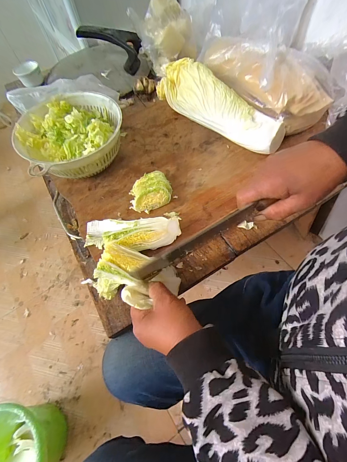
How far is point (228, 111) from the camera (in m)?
0.428
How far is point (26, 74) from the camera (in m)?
0.675
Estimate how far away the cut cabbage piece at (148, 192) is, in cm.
41.2
